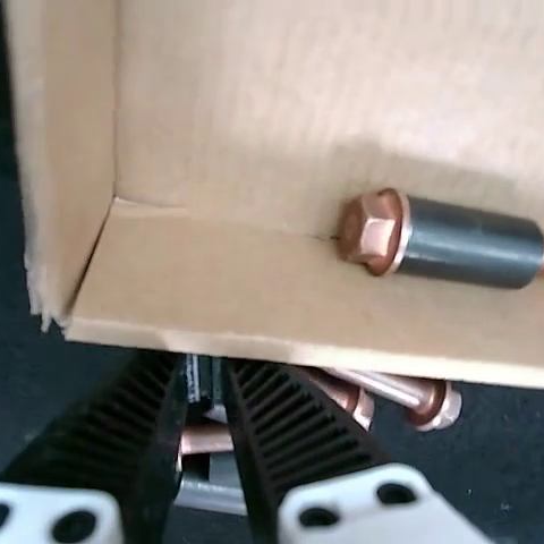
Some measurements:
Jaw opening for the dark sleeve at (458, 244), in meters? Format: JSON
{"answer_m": 0.018}
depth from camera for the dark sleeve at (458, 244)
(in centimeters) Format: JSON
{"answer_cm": 12.4}
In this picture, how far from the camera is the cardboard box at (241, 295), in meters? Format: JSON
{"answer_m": 0.118}
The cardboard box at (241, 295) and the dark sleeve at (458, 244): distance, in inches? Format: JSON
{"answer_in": 2.1}
